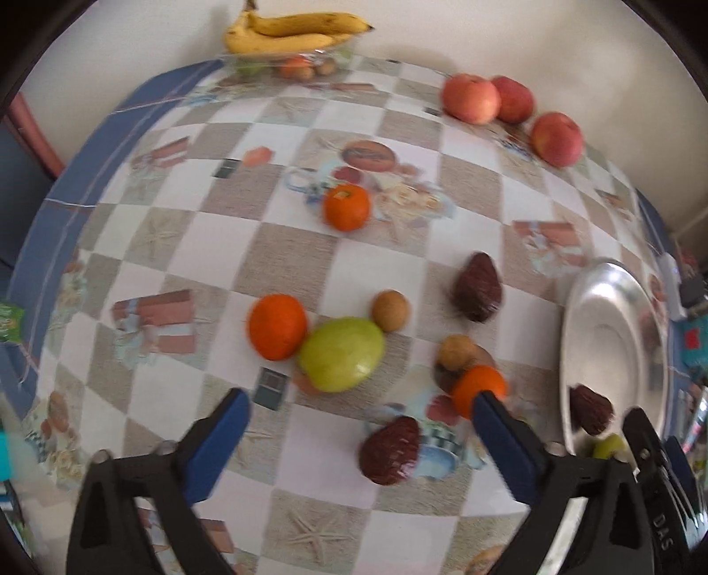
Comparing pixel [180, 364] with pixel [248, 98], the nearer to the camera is pixel [180, 364].
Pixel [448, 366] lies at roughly 16.4 centimeters from the camera.
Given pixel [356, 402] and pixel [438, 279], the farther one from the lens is pixel [438, 279].
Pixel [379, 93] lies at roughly 26.1 centimeters from the camera.
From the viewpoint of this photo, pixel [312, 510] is 14.3 centimeters away.
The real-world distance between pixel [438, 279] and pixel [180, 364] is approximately 19.9 centimeters.
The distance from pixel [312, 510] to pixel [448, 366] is 13.2 centimeters.
